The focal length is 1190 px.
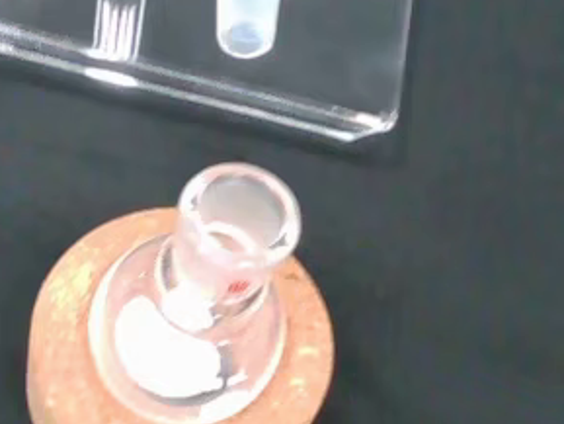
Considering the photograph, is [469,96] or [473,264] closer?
[473,264]

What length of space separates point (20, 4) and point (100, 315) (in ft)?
0.451

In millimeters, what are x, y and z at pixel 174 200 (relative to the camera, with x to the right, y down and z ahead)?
(-33, -4, 366)

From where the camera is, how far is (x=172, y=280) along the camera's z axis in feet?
0.905

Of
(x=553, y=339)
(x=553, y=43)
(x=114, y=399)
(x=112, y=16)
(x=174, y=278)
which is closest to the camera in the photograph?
(x=174, y=278)

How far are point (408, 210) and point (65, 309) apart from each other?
125mm

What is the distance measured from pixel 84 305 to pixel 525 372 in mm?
137

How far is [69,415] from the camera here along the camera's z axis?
0.293 meters

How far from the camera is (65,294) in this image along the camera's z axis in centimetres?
30.9

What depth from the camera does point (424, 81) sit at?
1.354 feet

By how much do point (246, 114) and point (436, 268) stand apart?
0.260 ft

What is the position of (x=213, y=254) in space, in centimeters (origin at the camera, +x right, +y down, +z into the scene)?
(-1.5, 0.9, 25.5)

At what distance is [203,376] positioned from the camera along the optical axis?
0.293 metres

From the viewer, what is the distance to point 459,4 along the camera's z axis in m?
0.436

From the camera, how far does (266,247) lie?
255 millimetres

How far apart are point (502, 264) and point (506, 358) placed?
33mm

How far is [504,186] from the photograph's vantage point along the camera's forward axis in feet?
1.296

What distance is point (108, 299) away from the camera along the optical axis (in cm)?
30.0

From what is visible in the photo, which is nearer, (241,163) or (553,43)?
(241,163)

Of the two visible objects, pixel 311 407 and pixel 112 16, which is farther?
pixel 112 16

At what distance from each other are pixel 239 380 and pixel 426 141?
0.134 meters

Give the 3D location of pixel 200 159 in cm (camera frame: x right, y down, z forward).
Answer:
(-2.6, -1.7, 37.5)

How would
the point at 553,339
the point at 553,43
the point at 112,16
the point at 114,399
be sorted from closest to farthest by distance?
the point at 114,399 → the point at 553,339 → the point at 112,16 → the point at 553,43
